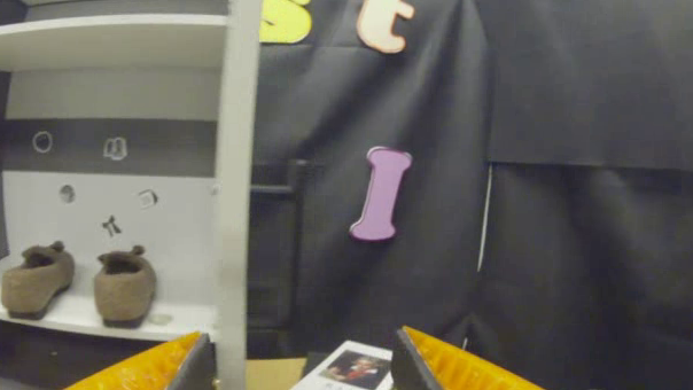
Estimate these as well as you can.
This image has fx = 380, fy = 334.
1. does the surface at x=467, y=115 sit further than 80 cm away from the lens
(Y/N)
Y
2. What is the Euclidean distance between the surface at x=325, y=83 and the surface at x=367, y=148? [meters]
0.246 m
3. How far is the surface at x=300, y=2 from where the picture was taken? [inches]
38.1 in
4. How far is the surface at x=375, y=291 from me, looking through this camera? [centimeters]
109.2 cm
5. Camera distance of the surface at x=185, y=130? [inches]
25.5 in
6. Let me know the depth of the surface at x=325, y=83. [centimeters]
100.3 cm
